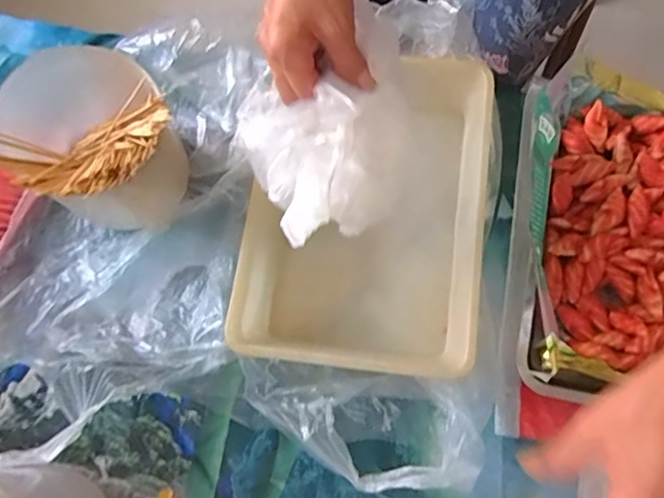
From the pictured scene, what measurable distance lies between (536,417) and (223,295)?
38.5cm

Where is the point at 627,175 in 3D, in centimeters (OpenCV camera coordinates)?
(35.6, -8.8, 62.3)

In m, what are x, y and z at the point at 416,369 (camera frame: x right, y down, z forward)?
(0.099, 0.139, 0.625)

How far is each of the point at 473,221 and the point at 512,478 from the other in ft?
0.966

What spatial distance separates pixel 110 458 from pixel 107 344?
0.129 meters

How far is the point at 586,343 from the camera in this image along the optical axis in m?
0.595

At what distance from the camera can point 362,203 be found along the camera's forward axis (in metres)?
0.484

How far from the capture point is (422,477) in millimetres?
557

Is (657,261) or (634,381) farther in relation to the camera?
(657,261)

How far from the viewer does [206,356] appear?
25.15 inches

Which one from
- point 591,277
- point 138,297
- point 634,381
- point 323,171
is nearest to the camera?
point 634,381

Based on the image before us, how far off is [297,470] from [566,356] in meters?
0.329

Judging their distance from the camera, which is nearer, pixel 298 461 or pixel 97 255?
pixel 298 461

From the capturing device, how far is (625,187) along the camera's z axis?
0.618 m

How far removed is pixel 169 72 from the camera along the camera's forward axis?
0.735 m

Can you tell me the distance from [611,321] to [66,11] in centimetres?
149.8

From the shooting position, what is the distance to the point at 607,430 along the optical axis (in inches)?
12.46

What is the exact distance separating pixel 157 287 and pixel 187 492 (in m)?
0.242

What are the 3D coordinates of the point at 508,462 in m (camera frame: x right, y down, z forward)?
(0.202, 0.242, 0.605)

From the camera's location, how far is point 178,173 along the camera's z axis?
29.37 inches

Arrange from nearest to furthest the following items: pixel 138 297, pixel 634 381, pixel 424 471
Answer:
pixel 634 381, pixel 424 471, pixel 138 297

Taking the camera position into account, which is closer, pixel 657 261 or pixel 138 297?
pixel 657 261

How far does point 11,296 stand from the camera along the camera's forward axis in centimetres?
67.1
